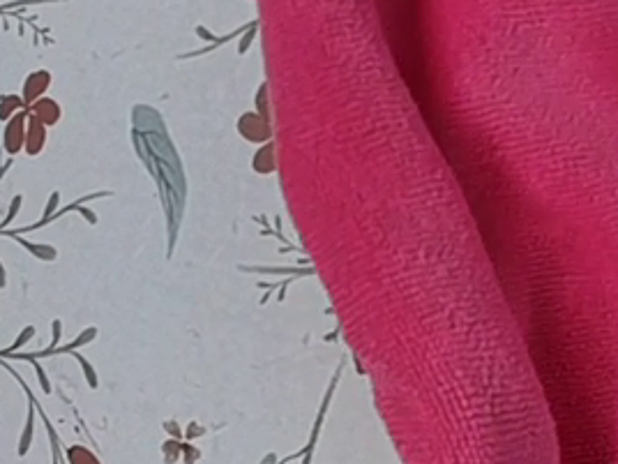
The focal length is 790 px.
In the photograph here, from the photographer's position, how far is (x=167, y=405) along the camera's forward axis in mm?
163

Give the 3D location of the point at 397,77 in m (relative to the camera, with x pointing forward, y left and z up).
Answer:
(0.117, -0.013, 0.023)

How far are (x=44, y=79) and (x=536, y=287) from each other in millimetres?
118

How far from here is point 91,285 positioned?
0.17 meters

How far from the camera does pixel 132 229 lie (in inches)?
6.52

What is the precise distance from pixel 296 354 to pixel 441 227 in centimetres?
5.8

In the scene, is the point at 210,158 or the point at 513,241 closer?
the point at 513,241

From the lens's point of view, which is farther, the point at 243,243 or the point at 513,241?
the point at 243,243

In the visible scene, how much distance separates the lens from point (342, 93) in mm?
114

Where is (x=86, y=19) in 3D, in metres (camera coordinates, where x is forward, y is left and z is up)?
(0.171, 0.052, 0.047)

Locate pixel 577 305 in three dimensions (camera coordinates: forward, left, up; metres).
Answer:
(0.123, -0.044, -0.013)

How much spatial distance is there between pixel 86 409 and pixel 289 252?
60 millimetres

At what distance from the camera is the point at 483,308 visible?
10.3cm

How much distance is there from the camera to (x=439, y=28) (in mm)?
131

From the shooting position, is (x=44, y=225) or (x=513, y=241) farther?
(x=44, y=225)

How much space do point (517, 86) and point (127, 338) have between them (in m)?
0.10

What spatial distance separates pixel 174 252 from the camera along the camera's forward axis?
0.16 metres

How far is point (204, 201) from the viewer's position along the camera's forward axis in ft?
0.53

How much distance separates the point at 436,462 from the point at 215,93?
9.4cm

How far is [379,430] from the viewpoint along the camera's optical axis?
0.490ft

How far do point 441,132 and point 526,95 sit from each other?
16 millimetres
